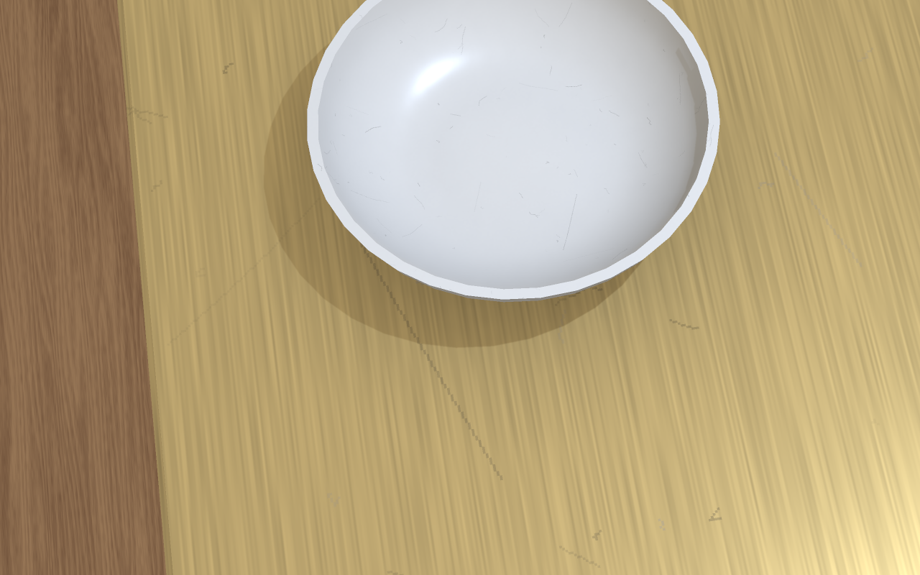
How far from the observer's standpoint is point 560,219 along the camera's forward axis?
23.82 inches

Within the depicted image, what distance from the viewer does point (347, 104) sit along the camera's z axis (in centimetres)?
61.1

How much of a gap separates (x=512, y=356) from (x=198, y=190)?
102 millimetres

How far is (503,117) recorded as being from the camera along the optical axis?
0.621 metres

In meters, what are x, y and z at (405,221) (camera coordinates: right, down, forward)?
(-0.015, -0.018, 0.604)

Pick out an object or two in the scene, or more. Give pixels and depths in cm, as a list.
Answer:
- bowl [512, 139]: 61.7 cm

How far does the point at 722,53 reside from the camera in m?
0.633

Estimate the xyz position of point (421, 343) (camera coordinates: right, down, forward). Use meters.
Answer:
(-0.010, 0.015, 0.594)

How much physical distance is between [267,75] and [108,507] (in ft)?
2.215

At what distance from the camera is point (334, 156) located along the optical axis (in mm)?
600

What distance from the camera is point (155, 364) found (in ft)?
1.947

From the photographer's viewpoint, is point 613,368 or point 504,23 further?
point 504,23

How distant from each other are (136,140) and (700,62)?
0.527ft

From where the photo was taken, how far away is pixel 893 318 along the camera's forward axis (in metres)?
0.592

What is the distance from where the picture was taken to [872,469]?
0.573 metres

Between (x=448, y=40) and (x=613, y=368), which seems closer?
(x=613, y=368)

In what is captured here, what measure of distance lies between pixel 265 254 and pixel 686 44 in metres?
0.129
